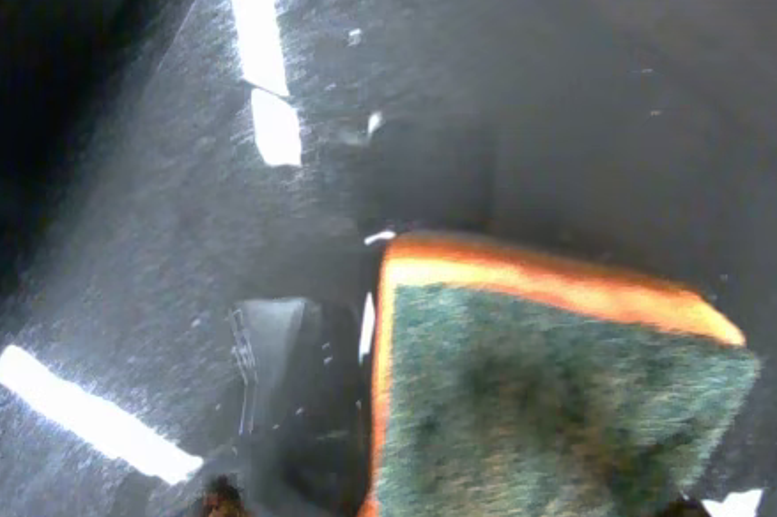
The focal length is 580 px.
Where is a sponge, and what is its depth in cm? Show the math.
Location: (567, 372)
Edges: (373, 428), (688, 485)
Span in pixels = √((688 − 373)² + (485 − 428)²) = 320 px
Real span ≈ 4.7 cm
Distance = focal length × real span ÷ span in pixels = 580 × 4.7 ÷ 320 = 8.5 cm
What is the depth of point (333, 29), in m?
0.094
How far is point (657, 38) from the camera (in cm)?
9.6
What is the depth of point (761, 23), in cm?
9.6
